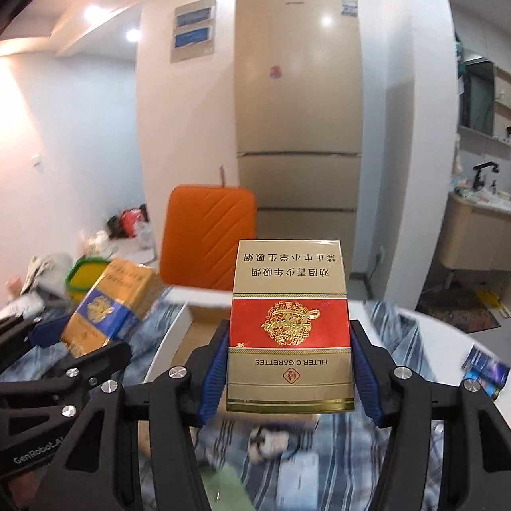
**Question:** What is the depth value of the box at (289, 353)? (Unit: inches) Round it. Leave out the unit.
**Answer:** 4

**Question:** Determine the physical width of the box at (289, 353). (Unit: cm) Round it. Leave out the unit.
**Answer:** 5

